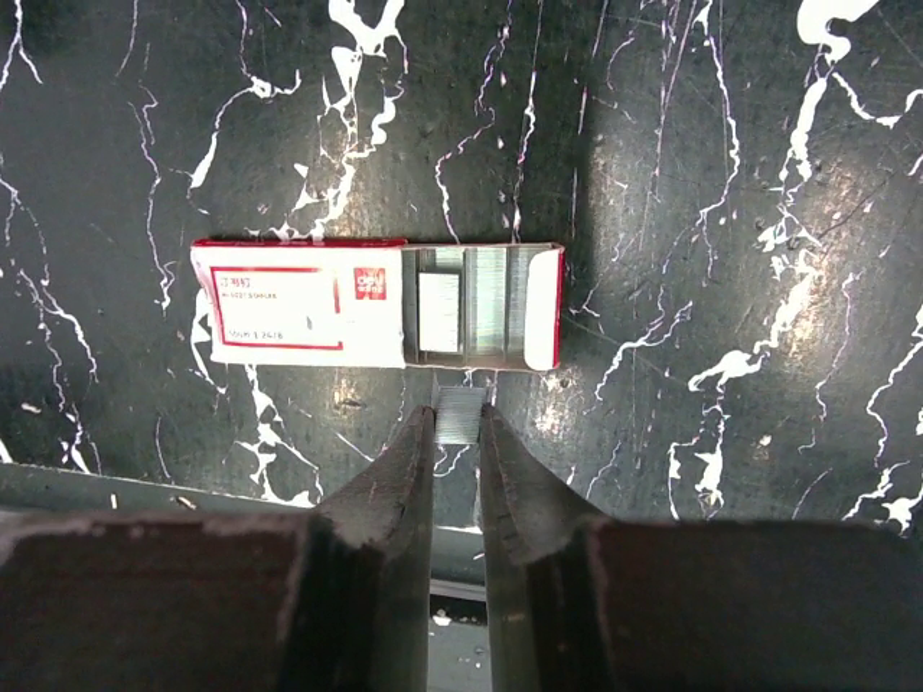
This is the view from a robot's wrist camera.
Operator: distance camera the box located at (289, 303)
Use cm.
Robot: Maybe 17.8 cm.
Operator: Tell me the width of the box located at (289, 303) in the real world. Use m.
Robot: roughly 0.040 m
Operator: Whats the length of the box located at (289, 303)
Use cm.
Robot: around 11.3 cm
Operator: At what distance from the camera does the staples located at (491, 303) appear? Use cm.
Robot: Estimated at 17.4 cm.
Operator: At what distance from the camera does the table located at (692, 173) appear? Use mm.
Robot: The table located at (692, 173) sits about 162 mm away.
